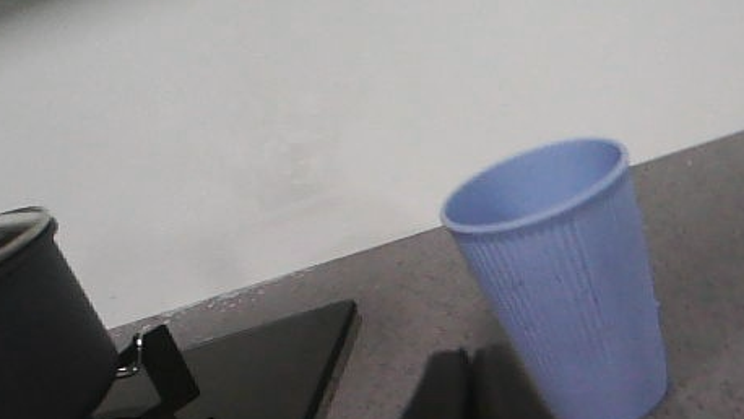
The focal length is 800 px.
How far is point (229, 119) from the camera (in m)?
0.60
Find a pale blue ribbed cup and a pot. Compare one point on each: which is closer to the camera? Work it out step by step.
Pale blue ribbed cup: at (546, 224), depth ~ 29.0 cm
Pot: at (34, 349), depth ~ 35.0 cm
Compare the depths: 29.0 < 35.0
Closer to the camera: pale blue ribbed cup
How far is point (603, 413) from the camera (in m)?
0.33
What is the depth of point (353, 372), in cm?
46.4
